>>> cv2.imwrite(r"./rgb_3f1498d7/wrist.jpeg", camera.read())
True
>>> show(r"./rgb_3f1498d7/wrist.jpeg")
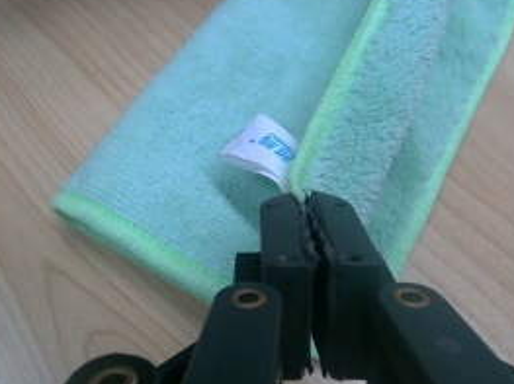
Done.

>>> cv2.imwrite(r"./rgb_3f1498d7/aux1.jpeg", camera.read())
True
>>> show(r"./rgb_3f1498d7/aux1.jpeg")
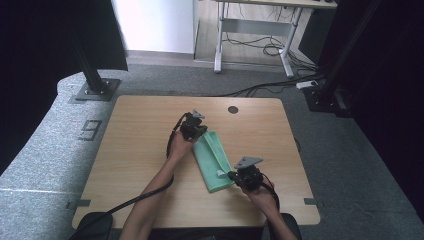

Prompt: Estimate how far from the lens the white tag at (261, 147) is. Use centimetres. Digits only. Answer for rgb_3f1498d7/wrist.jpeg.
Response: 14.3

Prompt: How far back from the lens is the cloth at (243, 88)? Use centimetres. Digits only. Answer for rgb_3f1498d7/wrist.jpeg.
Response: 17.8

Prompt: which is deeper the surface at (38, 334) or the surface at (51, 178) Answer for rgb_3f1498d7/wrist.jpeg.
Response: surface at (51, 178)

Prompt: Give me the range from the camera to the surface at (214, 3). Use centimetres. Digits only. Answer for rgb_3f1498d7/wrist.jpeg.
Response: 20.8

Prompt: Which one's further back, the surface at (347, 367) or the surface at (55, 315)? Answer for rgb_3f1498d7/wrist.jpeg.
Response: surface at (55, 315)

